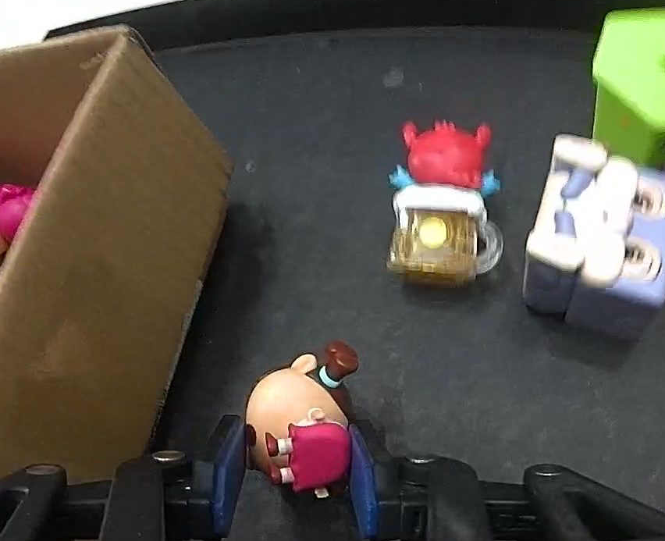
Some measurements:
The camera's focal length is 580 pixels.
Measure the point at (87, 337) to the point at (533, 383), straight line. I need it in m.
~0.143 meters

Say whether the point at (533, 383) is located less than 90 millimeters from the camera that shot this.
no

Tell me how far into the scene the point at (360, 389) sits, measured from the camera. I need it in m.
Looks like 0.200 meters.

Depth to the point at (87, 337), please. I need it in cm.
Its depth is about 15.4 centimeters.

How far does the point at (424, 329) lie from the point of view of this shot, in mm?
Estimated at 205 millimeters.

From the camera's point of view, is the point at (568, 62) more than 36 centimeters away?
no

